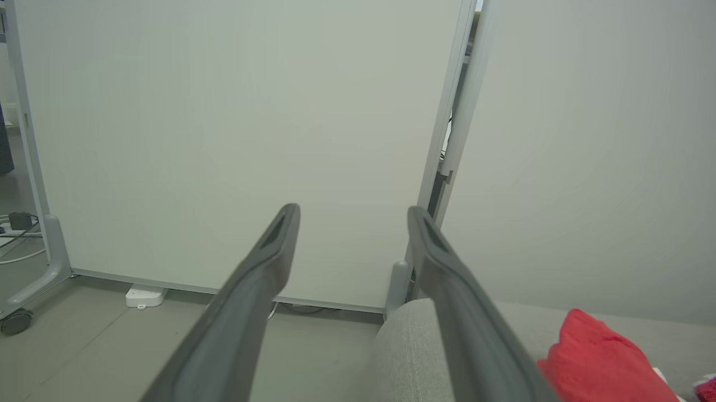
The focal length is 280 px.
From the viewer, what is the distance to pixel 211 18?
0.548m

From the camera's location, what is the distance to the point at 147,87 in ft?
1.939

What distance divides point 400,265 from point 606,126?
585mm

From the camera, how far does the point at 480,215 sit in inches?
26.98

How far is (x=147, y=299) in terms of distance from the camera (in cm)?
76.3

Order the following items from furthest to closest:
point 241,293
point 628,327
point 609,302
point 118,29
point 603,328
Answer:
point 609,302 > point 118,29 > point 628,327 > point 603,328 > point 241,293

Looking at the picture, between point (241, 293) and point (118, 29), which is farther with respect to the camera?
point (118, 29)

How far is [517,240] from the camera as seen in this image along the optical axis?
27.83 inches

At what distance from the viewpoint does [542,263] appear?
730mm

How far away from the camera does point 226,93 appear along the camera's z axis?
0.595 m

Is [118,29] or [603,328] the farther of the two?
[118,29]

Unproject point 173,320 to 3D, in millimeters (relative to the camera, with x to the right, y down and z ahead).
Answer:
(-500, 337, 735)

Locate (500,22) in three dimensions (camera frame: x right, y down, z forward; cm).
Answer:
(29.3, -35.9, 54.1)

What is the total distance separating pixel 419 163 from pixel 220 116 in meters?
0.467

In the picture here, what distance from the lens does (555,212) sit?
0.677 meters

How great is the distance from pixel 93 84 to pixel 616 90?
1.167m

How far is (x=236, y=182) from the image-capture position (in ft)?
2.171

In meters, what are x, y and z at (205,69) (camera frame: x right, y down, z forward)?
(-0.323, -0.278, 0.580)

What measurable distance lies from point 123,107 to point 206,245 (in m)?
0.377

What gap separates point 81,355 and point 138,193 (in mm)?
398

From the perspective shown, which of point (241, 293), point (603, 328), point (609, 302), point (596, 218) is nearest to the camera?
point (241, 293)

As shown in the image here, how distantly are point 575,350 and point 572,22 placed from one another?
628 mm

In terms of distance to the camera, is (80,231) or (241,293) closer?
(241,293)
